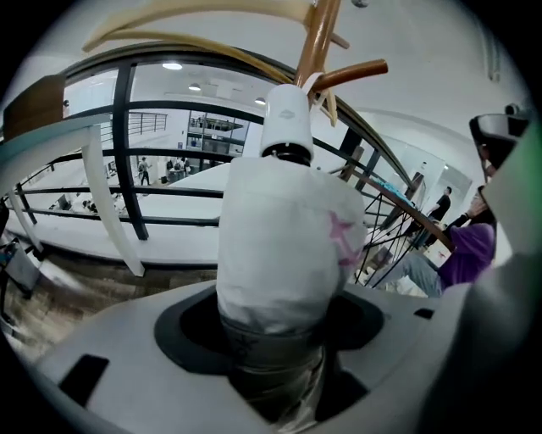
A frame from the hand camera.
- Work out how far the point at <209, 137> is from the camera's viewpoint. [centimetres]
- 547.9 cm.
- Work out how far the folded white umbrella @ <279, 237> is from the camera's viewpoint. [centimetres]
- 5.8 cm.
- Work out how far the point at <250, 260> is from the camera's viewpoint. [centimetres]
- 6.1 cm.
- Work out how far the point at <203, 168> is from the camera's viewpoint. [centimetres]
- 617.2 cm.
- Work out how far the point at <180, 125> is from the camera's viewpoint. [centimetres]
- 429.0 cm.
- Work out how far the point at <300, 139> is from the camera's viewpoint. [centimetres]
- 8.0 cm.
